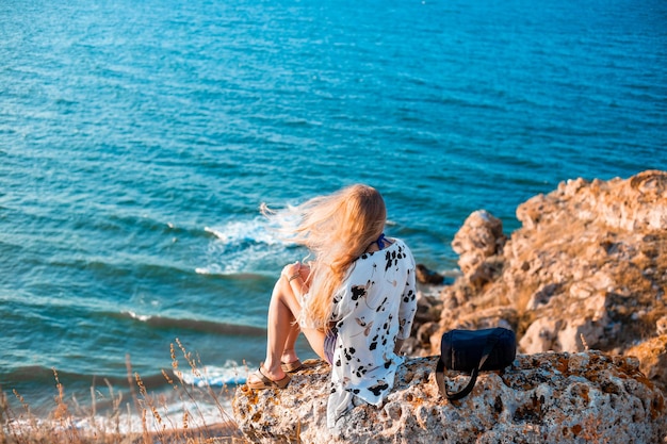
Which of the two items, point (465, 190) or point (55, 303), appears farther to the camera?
point (465, 190)

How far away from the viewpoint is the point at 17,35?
3997cm

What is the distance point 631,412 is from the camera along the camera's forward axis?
4.52 m

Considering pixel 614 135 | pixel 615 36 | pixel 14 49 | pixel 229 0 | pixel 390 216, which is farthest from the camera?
pixel 229 0

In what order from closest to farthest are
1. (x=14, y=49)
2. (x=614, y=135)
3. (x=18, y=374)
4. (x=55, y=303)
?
(x=18, y=374) < (x=55, y=303) < (x=614, y=135) < (x=14, y=49)

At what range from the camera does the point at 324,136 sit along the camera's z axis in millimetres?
30531

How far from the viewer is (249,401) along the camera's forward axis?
526 cm

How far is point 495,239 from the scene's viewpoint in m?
17.3

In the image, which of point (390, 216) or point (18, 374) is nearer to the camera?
point (18, 374)

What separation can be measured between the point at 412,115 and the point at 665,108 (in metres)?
12.7

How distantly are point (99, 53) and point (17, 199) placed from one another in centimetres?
1785

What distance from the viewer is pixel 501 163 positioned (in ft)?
93.0

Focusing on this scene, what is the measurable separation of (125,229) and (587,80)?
1079 inches

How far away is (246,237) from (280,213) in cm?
1754

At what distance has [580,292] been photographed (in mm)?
10508

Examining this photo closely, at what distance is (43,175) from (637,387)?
82.9 ft

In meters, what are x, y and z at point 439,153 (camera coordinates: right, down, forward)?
(4.64, -2.99, 28.95)

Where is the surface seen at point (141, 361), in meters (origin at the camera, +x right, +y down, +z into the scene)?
(-4.89, 3.55, 16.81)

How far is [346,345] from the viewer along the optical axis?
16.3ft

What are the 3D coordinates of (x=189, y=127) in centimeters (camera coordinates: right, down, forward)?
(-665, -437, 3048)

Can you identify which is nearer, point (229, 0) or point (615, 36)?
point (615, 36)

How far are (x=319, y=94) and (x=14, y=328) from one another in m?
21.9

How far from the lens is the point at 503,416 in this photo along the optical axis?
450cm
